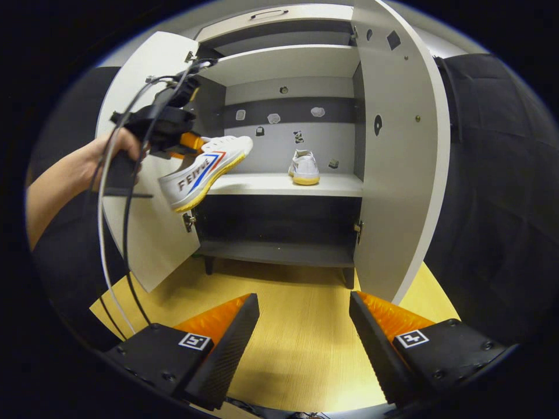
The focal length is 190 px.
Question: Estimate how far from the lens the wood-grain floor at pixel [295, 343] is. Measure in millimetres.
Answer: 309

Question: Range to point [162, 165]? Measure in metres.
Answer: 0.367

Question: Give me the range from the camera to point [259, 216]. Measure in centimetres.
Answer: 73.5

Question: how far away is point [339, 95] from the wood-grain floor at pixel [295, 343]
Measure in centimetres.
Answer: 84.5

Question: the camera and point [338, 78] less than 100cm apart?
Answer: Yes.

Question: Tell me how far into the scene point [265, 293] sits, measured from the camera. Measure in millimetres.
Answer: 484

